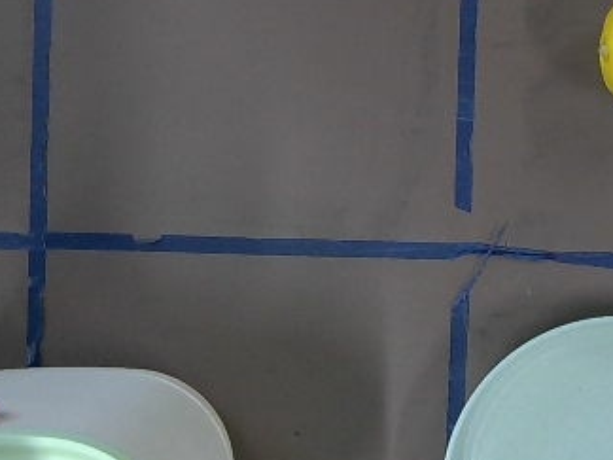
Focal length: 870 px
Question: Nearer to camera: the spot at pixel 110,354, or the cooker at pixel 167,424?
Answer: the cooker at pixel 167,424

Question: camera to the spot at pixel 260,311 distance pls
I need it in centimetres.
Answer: approximately 52.3 centimetres

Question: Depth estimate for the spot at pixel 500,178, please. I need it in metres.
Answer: approximately 0.500 metres

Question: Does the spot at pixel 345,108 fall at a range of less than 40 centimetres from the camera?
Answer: no

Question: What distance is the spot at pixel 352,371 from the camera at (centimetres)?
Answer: approximately 52.0 centimetres

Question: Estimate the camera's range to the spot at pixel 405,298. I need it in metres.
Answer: approximately 0.512 metres

